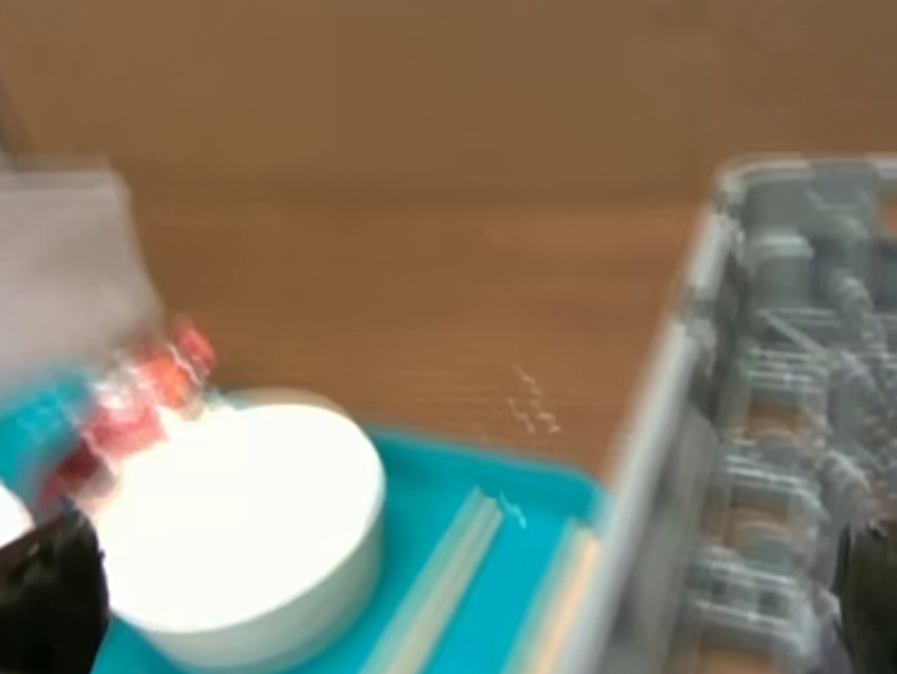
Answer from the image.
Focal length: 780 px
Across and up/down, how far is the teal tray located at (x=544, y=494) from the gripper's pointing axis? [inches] 1.2 in to the right and 6.5 in down
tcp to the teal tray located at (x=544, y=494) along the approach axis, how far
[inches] 8.1 in
